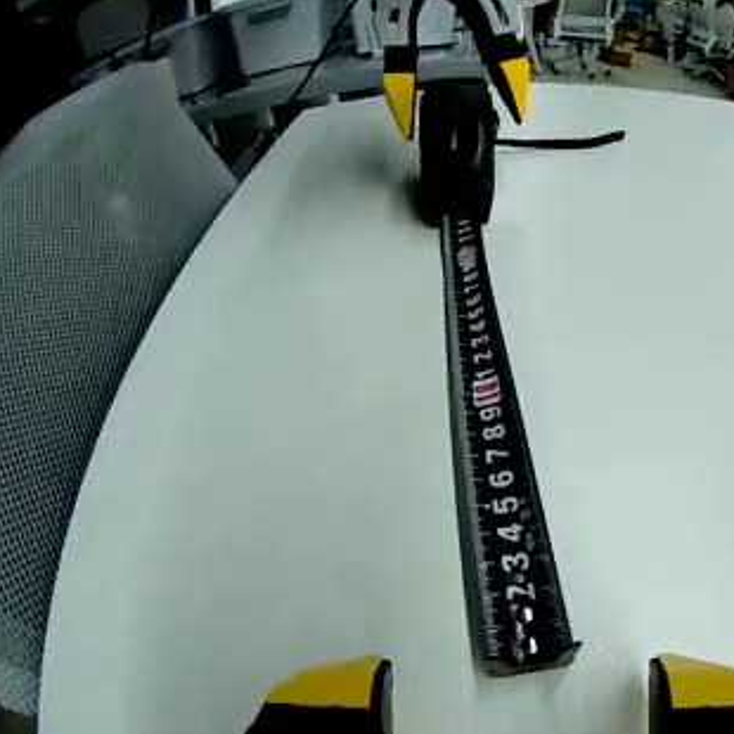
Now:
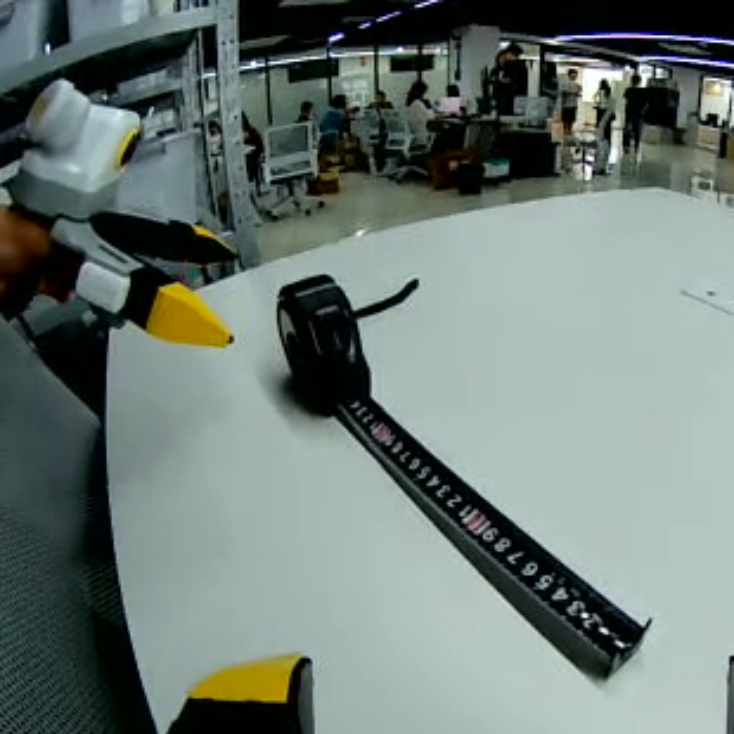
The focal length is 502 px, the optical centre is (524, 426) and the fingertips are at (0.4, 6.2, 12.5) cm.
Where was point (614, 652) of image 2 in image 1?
[514, 658]
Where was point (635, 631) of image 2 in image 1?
[557, 646]
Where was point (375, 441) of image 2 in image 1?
[455, 263]
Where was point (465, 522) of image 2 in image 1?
[475, 385]
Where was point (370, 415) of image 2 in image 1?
[469, 236]
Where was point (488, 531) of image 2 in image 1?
[491, 408]
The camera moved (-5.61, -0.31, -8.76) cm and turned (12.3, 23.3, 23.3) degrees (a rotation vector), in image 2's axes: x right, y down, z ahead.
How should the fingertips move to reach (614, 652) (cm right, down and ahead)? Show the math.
Same point in image 1: (514, 658)
Lens distortion: noticeable, but triangulation still works here
With the camera's turn undone = (514, 658) rotated by (-12.3, -23.3, -23.3) degrees = (428, 850)
Shift in y = 850 - 652 = 198 px
Pixels from centre = 850 - 426 = 424 px
Depth = (focal length · move down - pixels from centre · move ahead) / shift = (502 · (-0.31) - 424 · (-8.76)) / 198 = (-155.62 - (-3714.24)) / 198 = 3558.62 / 198 = 18.0 cm
Right of the camera ≈ 3.5 cm
Down from the camera ≈ 8.8 cm
From the fingertips = (right, down, depth) - fingertips = (3.5, 8.8, 18.0) - (0.4, 6.2, 12.5) = (3.1, 2.6, 5.5) cm
Between the fingers? no
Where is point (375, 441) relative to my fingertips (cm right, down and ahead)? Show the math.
Same point in image 1: (455, 263)
Lens distortion: small
With the camera's turn undone = (455, 263) rotated by (-12.3, -23.3, -23.3) degrees = (186, 447)
Shift in x = 186 - 375 = -189 px
Pixels from centre = 186 - 524 = -338 px
Depth = (focal length · move right - pixels from centre · move ahead) / shift = (502 · (-5.61) - (-338) · (-8.76)) / (-189) = (-2816.22 - 2960.88) / (-189) = -5777.1 / (-189) = 30.6 cm
Right of the camera ≈ -9.4 cm
Down from the camera ≈ 0.9 cm
From the fingertips = (right, down, depth) - fingertips = (-9.4, 0.9, 30.6) - (0.4, 6.2, 12.5) = (-9.8, -5.3, 18.1) cm
Between the fingers? no
